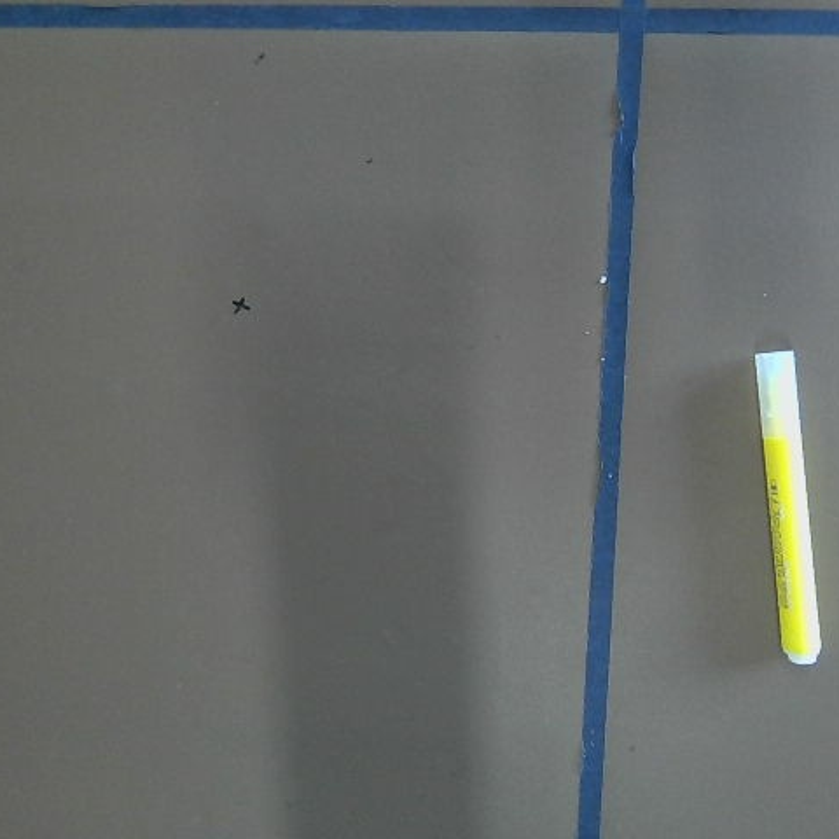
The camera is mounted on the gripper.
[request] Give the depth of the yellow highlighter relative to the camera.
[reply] About 34.0 cm
